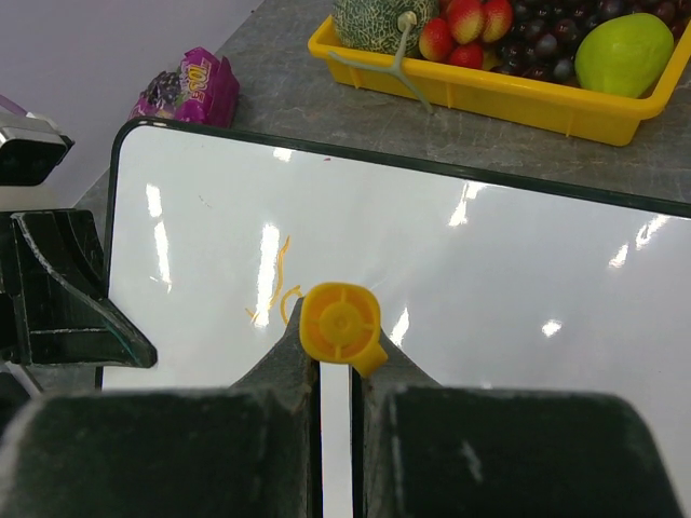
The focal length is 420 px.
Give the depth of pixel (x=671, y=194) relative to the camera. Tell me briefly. I'd estimate 0.351 meters.
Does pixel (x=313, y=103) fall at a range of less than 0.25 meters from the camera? nope
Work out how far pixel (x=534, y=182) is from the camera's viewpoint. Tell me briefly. About 0.182 meters.
